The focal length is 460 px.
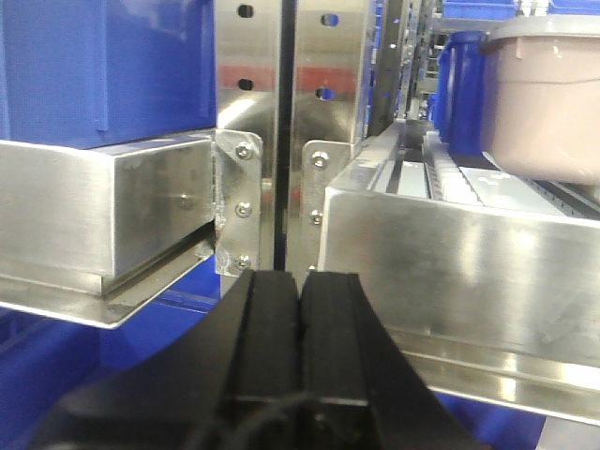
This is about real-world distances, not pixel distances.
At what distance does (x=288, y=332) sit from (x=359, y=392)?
0.072 feet

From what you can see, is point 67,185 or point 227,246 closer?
point 67,185

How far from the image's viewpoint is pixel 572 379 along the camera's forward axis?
23.3 cm

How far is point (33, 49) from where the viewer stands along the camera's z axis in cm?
32.6

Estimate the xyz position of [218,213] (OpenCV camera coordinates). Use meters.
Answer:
(-0.058, 0.007, 0.384)

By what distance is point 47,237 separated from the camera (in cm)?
26.8

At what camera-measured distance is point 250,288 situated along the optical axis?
0.107 m

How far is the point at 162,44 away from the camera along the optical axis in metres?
0.471

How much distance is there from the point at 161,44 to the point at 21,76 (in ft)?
0.580

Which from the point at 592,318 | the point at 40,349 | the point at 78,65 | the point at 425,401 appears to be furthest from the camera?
the point at 40,349

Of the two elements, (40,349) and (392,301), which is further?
(40,349)

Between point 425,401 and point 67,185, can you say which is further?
point 67,185

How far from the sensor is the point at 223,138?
1.182ft

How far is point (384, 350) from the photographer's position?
0.272ft

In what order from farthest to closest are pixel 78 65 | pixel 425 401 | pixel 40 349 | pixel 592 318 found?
pixel 40 349, pixel 78 65, pixel 592 318, pixel 425 401

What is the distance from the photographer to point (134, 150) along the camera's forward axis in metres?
0.264

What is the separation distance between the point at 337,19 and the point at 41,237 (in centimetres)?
23.3

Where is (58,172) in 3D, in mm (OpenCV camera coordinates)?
(-124, -17, 252)

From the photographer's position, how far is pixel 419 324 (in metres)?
0.236

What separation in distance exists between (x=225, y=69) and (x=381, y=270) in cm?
19.3

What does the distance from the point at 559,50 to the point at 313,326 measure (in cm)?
44.0

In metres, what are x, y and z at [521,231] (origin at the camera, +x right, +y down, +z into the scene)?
(0.106, 0.012, 0.213)

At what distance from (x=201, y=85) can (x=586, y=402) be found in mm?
485
